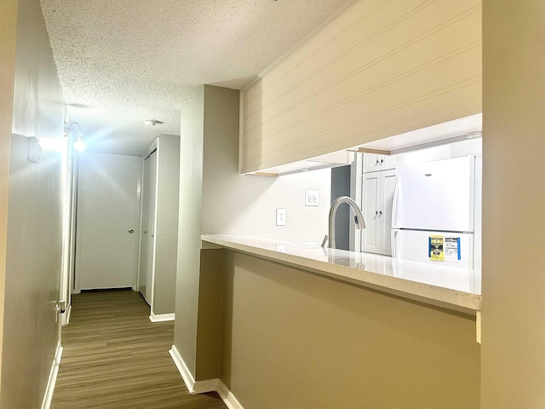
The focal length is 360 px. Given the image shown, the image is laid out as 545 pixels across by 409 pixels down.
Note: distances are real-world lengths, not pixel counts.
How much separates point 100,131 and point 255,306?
320cm

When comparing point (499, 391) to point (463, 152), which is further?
point (463, 152)

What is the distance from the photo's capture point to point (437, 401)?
989 millimetres

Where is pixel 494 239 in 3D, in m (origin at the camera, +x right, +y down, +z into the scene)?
(0.42, 0.07, 0.68)

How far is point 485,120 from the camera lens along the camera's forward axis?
71 cm

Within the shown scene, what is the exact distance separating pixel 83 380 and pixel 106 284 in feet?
10.6

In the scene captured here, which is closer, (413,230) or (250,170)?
(250,170)

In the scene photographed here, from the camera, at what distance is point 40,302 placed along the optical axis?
6.49 ft

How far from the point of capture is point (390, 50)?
1291mm

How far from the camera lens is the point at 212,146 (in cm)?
264

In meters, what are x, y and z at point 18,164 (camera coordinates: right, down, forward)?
(-0.91, -0.14, 1.30)

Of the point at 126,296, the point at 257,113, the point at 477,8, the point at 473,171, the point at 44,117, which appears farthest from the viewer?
the point at 126,296

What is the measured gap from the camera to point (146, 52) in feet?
6.86

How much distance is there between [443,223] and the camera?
3311mm

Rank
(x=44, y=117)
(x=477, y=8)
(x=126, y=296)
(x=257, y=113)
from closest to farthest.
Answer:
(x=477, y=8) < (x=44, y=117) < (x=257, y=113) < (x=126, y=296)

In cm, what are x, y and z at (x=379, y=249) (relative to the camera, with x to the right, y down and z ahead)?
(126, 53, 427)

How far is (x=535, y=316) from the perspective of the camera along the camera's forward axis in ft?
1.97

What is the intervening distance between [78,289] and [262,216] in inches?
165

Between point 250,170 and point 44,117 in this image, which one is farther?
point 250,170

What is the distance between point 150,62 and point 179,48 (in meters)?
0.30

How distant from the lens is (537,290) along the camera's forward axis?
602mm

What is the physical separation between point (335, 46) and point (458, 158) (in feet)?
6.98

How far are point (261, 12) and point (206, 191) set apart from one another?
132cm
